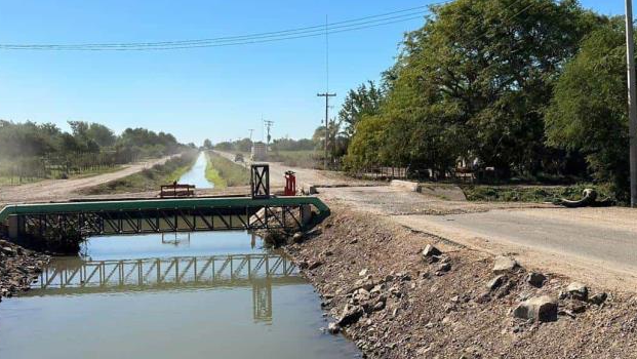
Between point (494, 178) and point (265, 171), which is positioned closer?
point (265, 171)

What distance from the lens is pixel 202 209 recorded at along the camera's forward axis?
99.5 ft

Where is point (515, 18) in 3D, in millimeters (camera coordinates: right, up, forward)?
(12970, 10601, 38830)

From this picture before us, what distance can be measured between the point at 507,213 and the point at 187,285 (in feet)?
39.5

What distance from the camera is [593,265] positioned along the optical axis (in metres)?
11.5

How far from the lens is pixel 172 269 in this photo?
21.6 m

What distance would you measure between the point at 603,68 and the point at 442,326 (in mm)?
18633

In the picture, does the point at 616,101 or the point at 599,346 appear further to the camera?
the point at 616,101

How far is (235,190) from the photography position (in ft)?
128

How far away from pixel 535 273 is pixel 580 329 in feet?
7.01

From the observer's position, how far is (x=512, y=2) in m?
39.1

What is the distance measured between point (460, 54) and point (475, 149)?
673 cm

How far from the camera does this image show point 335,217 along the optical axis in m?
24.5

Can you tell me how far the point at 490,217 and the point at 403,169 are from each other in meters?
32.4

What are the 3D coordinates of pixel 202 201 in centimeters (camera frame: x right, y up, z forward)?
(-494, -93, 2486)

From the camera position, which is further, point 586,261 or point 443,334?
point 586,261

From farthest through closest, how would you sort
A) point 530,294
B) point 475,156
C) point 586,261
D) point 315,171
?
point 315,171, point 475,156, point 586,261, point 530,294

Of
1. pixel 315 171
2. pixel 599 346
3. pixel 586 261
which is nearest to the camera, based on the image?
pixel 599 346

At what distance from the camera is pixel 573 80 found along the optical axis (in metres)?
25.9

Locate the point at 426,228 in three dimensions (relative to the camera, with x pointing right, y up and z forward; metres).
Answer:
(3.39, -1.53, 18.67)

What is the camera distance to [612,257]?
1246cm

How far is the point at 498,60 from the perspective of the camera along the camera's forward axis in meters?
39.8

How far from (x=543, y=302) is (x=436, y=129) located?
106 ft
